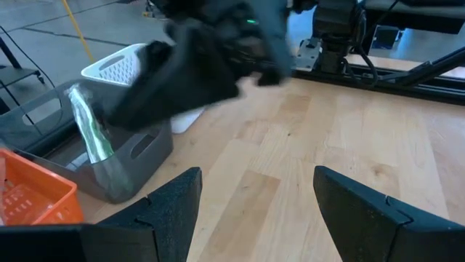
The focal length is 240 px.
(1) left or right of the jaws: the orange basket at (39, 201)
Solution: left
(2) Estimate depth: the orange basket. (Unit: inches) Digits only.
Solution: 11.3
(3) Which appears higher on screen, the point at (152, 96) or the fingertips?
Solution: the point at (152, 96)
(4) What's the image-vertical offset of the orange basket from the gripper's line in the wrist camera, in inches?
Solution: down 4.8
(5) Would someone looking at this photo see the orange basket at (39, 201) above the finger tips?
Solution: no
